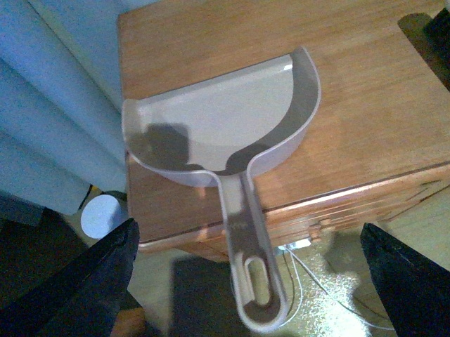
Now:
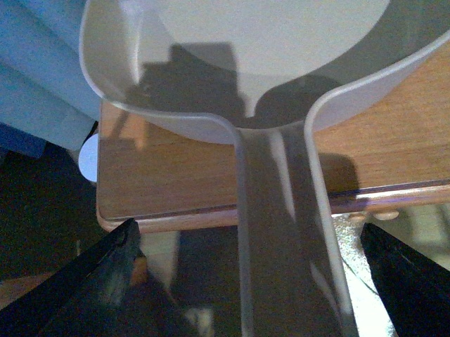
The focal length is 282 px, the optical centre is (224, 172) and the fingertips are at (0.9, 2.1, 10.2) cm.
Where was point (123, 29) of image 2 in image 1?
[139, 122]
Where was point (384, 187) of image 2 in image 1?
[301, 200]
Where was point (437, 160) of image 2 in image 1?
[324, 183]
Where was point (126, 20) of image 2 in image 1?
[140, 117]
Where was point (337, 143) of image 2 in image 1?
[273, 179]
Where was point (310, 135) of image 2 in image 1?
[250, 178]
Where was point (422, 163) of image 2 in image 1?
[317, 185]
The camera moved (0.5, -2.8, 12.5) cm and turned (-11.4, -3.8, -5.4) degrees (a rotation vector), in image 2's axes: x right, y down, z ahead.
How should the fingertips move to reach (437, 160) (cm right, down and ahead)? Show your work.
Same point in image 1: (324, 183)
Lens distortion: small
Without the rotation = (324, 183) rotated by (11.4, 3.8, 5.4) degrees = (348, 137)
Shift in x = 348 - 437 = -89 px
Pixels from centre = 348 - 224 = 124 px
Depth = (focal length · move right - pixels from centre · move ahead) / shift = (282 · 0.5 - 124 · 12.5) / (-89) = (141 - 1550) / (-89) = -1409 / (-89) = 15.8 cm
Right of the camera ≈ 12.1 cm
Down from the camera ≈ -0.7 cm
Offset = (right, down, depth) - fingertips = (12.1, -0.7, 15.8) - (0.9, 2.1, 10.2) = (11.2, -2.8, 5.6) cm
Would the fingertips close on that exact spot? no
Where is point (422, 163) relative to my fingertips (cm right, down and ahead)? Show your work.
Same point in image 1: (317, 185)
Lens distortion: small
Without the rotation = (317, 185) rotated by (11.4, 3.8, 5.4) degrees = (340, 138)
Shift in x = 340 - 422 = -82 px
Pixels from centre = 340 - 224 = 116 px
Depth = (focal length · move right - pixels from centre · move ahead) / shift = (282 · 0.5 - 116 · 12.5) / (-82) = (141 - 1450) / (-82) = -1309 / (-82) = 16.0 cm
Right of the camera ≈ 11.4 cm
Down from the camera ≈ -0.5 cm
Offset = (right, down, depth) - fingertips = (11.4, -0.5, 16.0) - (0.9, 2.1, 10.2) = (10.5, -2.6, 5.8) cm
Would the fingertips close on that exact spot? no
